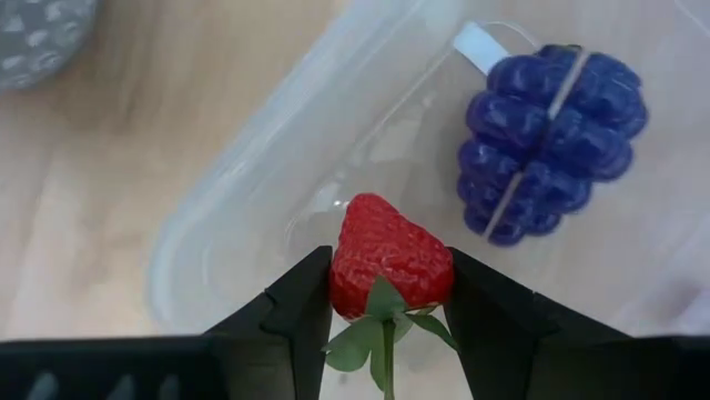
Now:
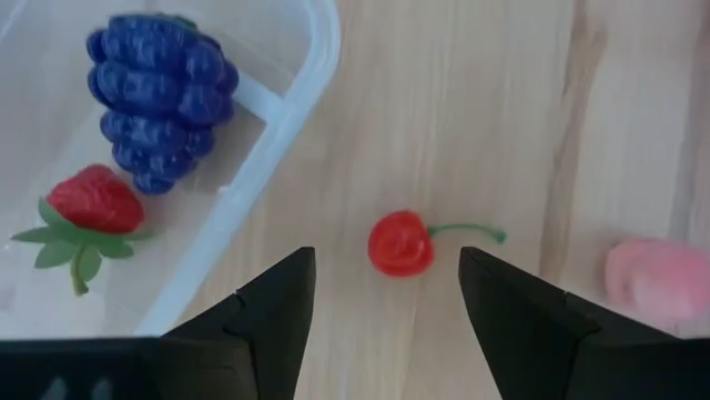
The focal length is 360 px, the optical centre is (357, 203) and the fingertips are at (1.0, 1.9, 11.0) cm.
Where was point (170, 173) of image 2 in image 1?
[539, 230]
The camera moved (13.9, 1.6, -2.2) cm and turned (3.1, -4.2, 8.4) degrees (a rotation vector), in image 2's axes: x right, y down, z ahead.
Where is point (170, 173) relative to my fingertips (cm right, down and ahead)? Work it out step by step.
Match in image 1: (539, 230)
Lens distortion: small
Corrected for the turn = (539, 230) rotated by (-3.1, 4.2, -8.4) degrees = (578, 221)
Parallax in x = 578 - 170 = 408 px
Pixels from centre = 578 - 357 = 221 px
Depth = (focal length × move right - pixels from centre × move ahead) / parallax = (360 × 13.9 - 221 × (-2.2)) / 408 = (5004 - (-486.2)) / 408 = 5490.2 / 408 = 13.5 cm
Right of the camera = (x - centre x) × depth / focal length = (170 - 357) × 13.5 / 360 = -7.0 cm
Down from the camera = (y - centre y) × depth / focal length = (173 - 203) × 13.5 / 360 = -1.1 cm
From the fingertips = (right, down, depth) - fingertips = (-7.0, -1.1, 13.5) - (1.0, 1.9, 11.0) = (-8.0, -3.0, 2.5) cm
If I closed now, would that point be between the fingertips? no
